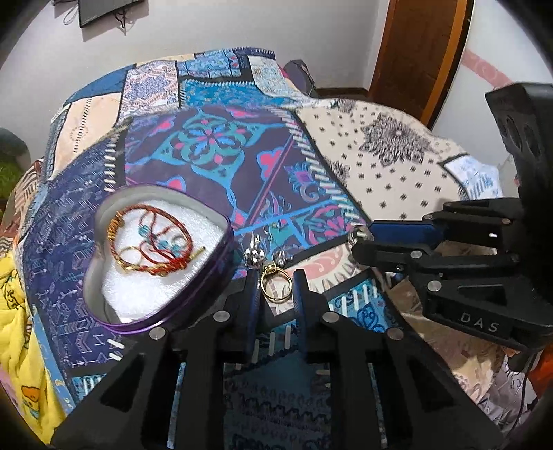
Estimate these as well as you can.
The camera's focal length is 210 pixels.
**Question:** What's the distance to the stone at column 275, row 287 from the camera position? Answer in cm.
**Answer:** It's 13.2 cm away.

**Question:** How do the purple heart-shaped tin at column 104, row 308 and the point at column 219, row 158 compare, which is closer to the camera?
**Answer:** I'd say the purple heart-shaped tin at column 104, row 308.

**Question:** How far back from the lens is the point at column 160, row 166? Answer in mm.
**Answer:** Its depth is about 171 mm.

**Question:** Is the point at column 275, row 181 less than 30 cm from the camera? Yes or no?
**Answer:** yes

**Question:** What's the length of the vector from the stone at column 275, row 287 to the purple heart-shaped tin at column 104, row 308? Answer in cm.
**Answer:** It's about 10.9 cm.

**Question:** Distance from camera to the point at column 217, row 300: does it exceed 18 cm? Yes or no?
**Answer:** no

